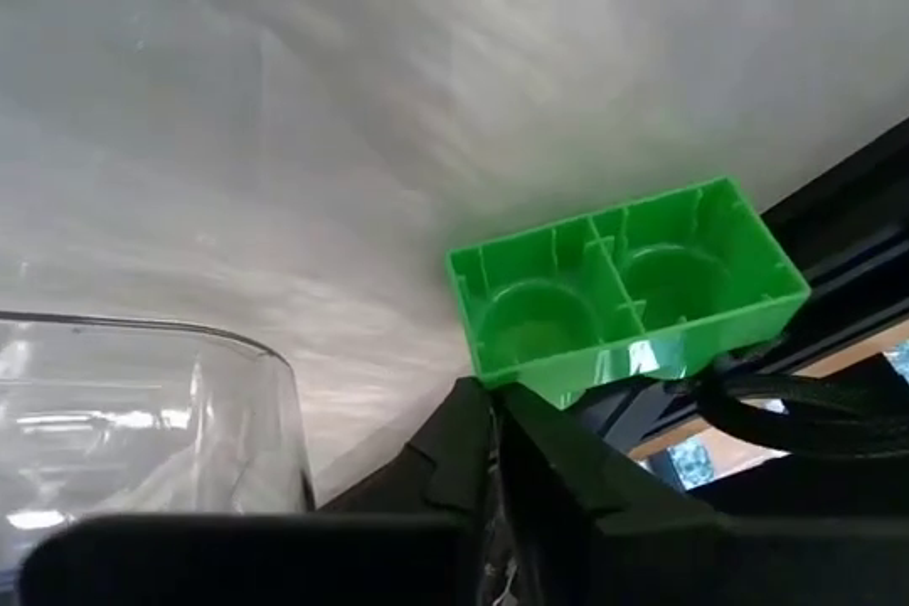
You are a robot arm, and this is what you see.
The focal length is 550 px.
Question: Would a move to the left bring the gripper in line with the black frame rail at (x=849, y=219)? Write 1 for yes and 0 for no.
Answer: 0

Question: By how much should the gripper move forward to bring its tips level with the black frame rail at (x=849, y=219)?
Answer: 1.5 cm from the fingertips.

